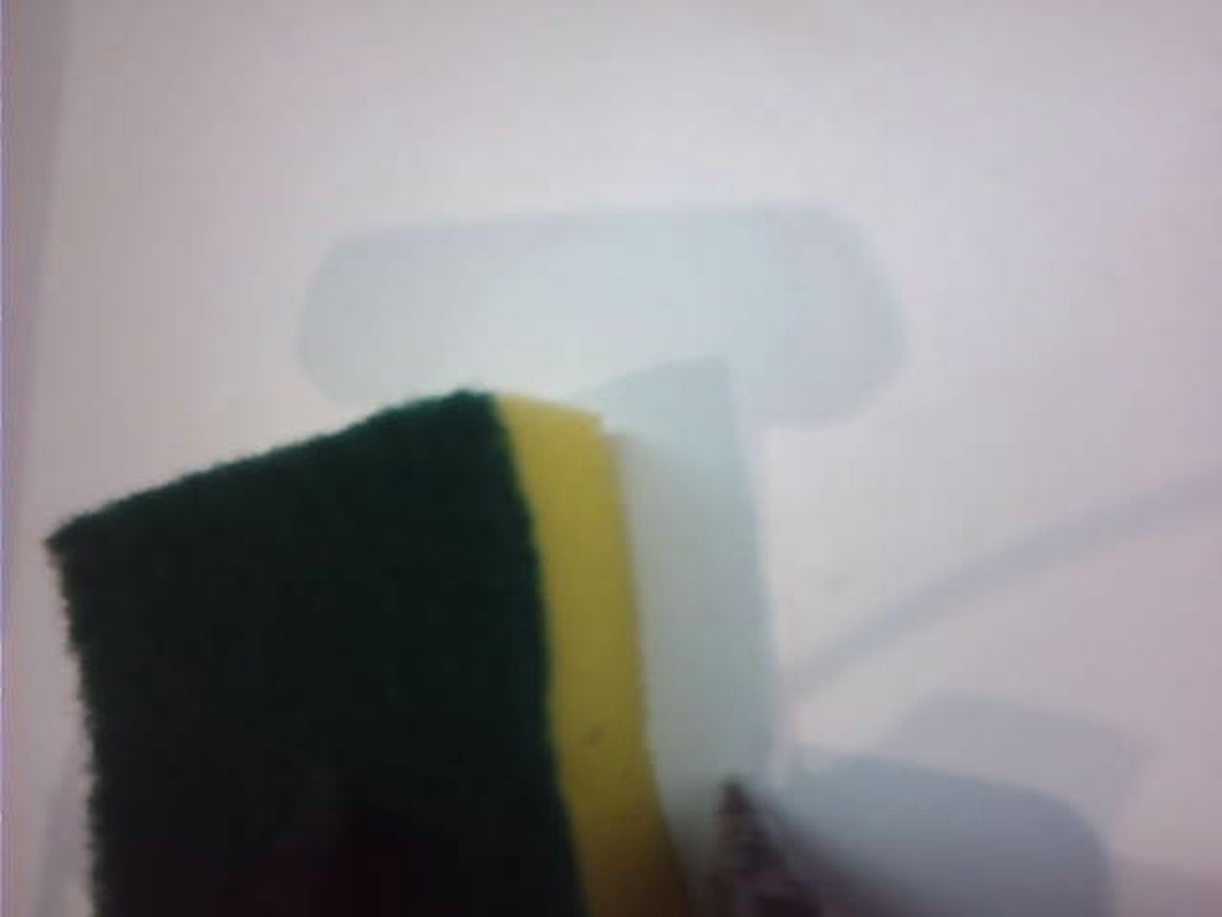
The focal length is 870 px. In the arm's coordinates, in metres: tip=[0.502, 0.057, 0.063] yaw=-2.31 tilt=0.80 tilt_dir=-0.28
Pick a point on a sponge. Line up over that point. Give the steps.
Sponge: pixel (306, 671)
Where the gripper would land: (540, 793)
Offset right in the image: about -0.020 m
Offset up in the image: about 0.013 m
Image right, in the arm's axes = (cos(yaw), sin(yaw)) = (cos(-2.31), sin(-2.31)) = (-0.674, -0.739)
Image up, in the arm's axes = (-sin(yaw), cos(yaw)) = (0.739, -0.674)
Move = offset right * image right + offset up * image up = -0.020 * (-0.674, -0.739) + 0.013 * (0.739, -0.674) = (0.023, 0.006) m
New position = tip + move = (0.502, 0.057) + (0.023, 0.006) = (0.525, 0.063) m
Distance to move = sqrt(0.023^2 + 0.006^2) = 0.024 m
Lined up already (within 0.02 m)? 0.024 >= 0.02, so no
